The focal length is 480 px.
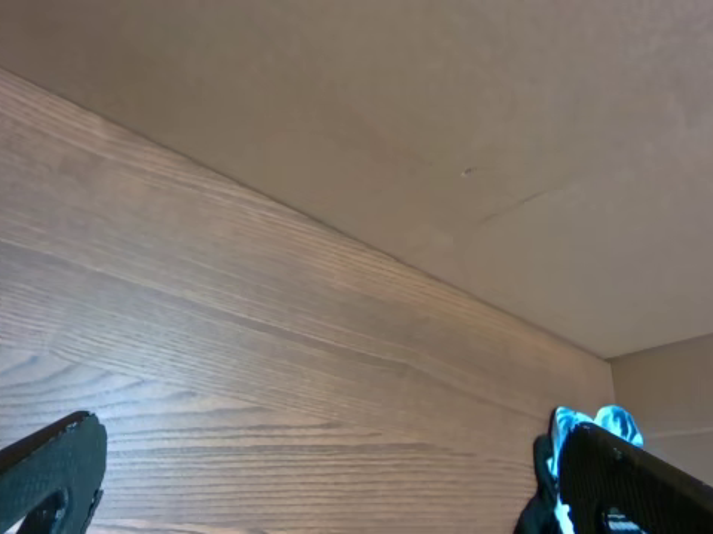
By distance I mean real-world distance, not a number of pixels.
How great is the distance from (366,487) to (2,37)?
604 millimetres

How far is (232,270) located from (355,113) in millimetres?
224

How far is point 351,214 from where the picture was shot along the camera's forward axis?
642 mm

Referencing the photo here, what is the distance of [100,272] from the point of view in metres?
0.46

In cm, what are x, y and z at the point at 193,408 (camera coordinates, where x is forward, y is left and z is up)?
(47.7, 16.4, -14.3)

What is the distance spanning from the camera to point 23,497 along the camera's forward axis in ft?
0.23

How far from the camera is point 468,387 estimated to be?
2.532ft

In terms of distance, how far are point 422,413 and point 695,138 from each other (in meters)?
0.46

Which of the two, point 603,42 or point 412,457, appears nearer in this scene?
point 603,42

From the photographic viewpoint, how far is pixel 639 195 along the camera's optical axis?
58.3 cm

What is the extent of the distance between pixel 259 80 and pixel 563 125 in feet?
0.98

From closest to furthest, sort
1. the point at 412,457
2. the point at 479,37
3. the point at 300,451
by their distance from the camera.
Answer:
1. the point at 479,37
2. the point at 300,451
3. the point at 412,457

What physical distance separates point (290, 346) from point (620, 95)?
1.397 feet

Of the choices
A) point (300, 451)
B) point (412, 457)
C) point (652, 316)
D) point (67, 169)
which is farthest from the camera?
point (652, 316)

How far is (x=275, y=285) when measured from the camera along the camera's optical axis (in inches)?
23.09

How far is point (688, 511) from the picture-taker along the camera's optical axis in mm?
64

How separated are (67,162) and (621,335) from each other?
3.340ft

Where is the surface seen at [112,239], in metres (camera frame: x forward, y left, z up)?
(0.471, 0.245, 0.028)

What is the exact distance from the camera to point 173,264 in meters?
0.51

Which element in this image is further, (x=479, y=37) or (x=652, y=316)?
(x=652, y=316)

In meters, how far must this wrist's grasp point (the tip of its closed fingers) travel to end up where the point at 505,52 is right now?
0.40

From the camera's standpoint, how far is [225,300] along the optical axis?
0.53 metres

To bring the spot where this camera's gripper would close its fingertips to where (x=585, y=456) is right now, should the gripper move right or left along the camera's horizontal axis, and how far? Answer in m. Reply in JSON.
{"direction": "right", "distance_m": 0.046}

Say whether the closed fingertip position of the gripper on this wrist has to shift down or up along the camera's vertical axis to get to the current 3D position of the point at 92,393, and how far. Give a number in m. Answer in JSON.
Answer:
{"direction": "down", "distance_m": 0.080}

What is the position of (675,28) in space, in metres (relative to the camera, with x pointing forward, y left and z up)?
(0.384, -0.248, 0.186)

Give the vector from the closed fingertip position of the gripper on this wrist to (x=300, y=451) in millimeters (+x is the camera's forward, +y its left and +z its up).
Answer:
(447, 58, -175)

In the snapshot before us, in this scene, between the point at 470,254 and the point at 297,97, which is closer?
the point at 297,97
